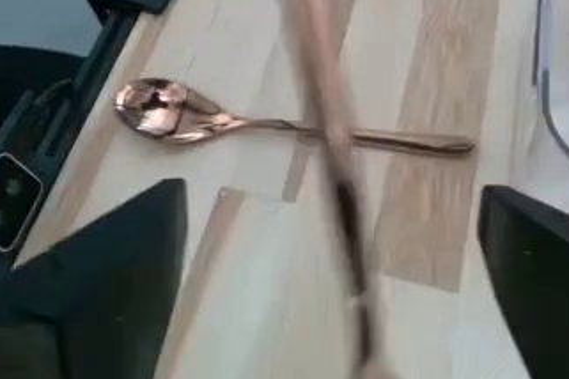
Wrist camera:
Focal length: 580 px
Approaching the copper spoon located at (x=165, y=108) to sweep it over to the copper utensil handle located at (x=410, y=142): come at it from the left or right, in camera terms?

left

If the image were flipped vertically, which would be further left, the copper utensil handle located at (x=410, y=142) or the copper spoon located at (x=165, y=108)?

the copper spoon

